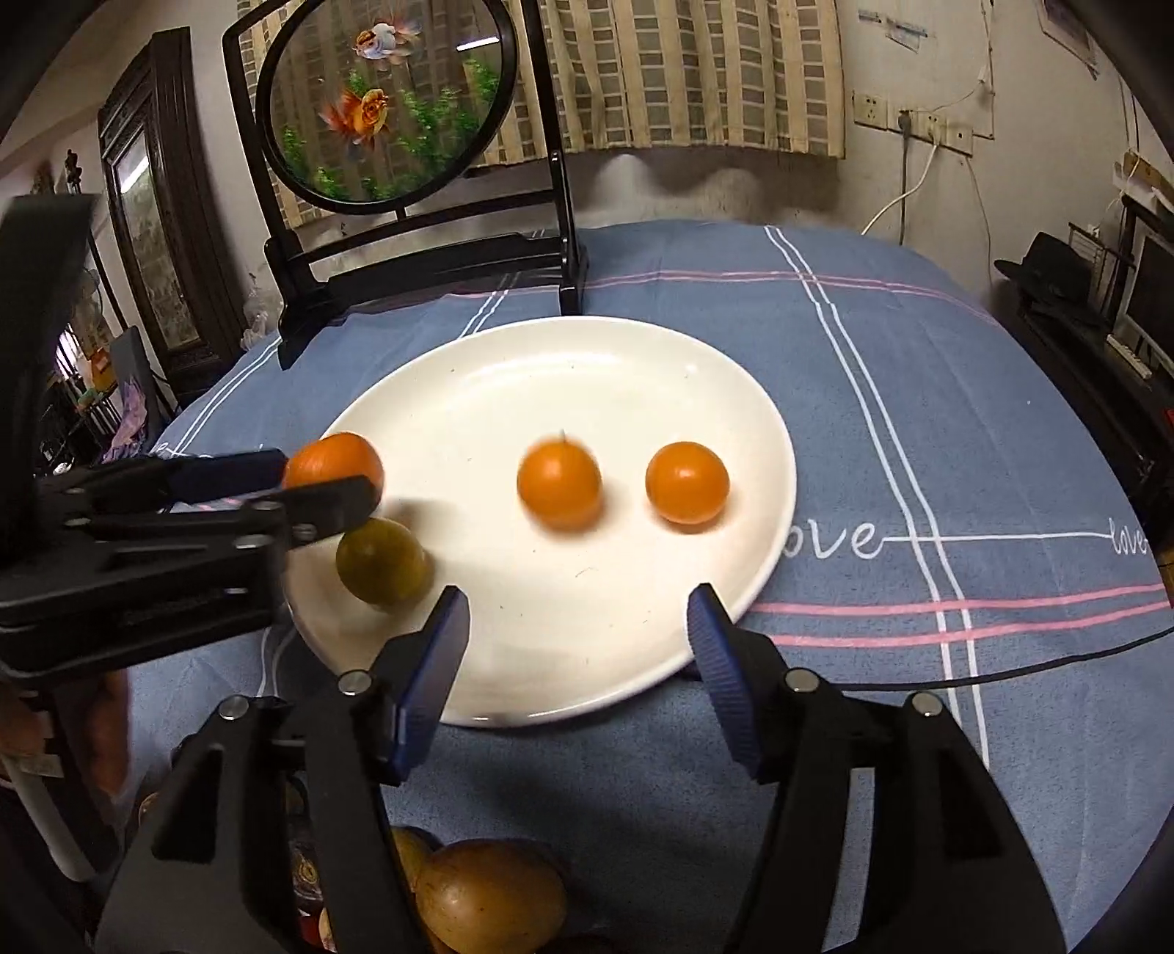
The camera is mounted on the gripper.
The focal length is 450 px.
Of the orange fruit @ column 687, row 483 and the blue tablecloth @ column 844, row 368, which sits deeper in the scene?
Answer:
the blue tablecloth
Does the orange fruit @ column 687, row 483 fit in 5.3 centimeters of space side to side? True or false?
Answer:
true
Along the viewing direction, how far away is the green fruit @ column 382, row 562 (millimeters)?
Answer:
165 millimeters
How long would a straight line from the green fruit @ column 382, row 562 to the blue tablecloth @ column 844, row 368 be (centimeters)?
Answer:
28.7 centimeters
